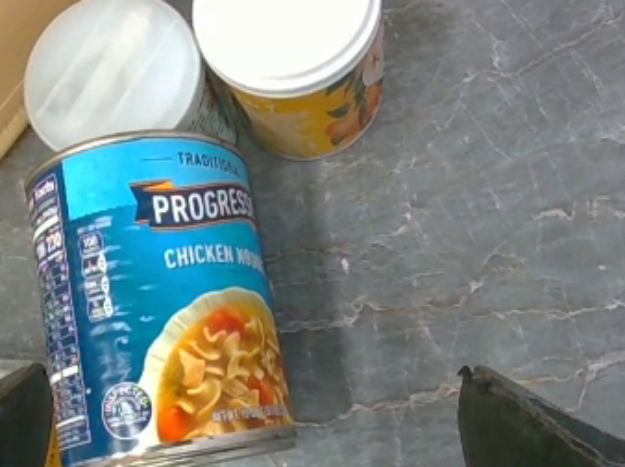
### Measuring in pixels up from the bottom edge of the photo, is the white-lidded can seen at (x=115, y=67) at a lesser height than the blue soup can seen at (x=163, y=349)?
No.

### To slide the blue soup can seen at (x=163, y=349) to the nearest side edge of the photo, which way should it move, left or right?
Left.

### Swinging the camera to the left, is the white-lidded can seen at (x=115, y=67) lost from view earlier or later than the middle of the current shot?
Later.

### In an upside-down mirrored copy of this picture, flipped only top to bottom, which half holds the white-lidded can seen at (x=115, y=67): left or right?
Left.

